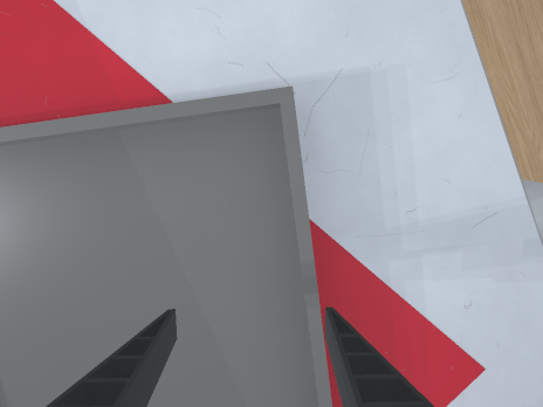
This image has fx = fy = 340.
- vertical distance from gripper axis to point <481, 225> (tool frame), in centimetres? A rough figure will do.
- Up: 3 cm.
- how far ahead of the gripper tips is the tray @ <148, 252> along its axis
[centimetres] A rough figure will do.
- Approximately 4 cm.
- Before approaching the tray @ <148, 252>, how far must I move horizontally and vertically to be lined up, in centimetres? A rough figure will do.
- Left: 6 cm / up: 2 cm.
